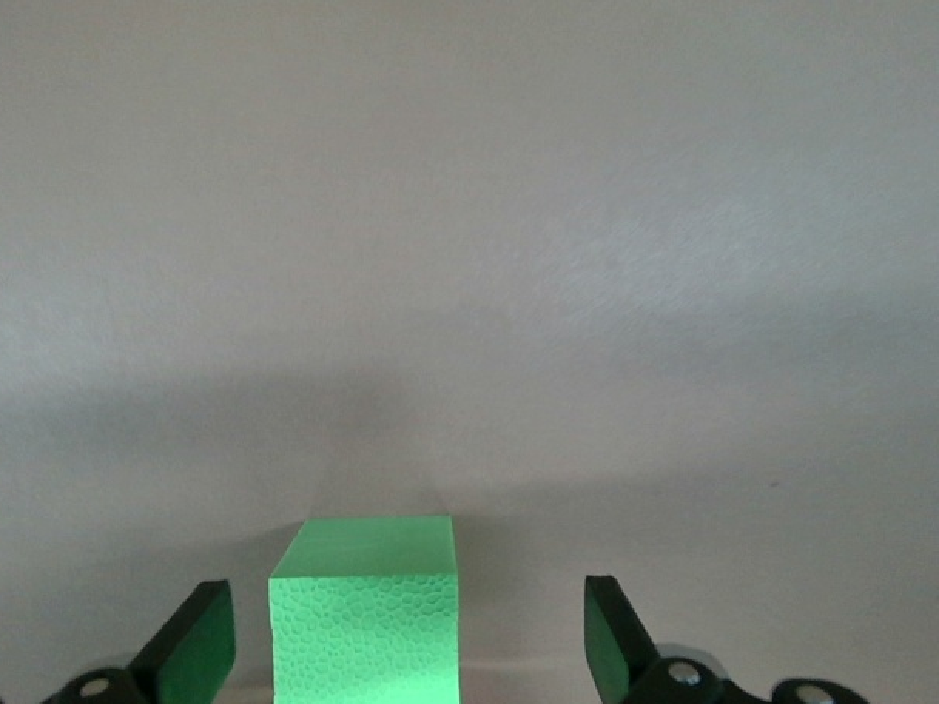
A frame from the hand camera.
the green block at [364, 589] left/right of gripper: Left.
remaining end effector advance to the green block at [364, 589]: 2 cm.
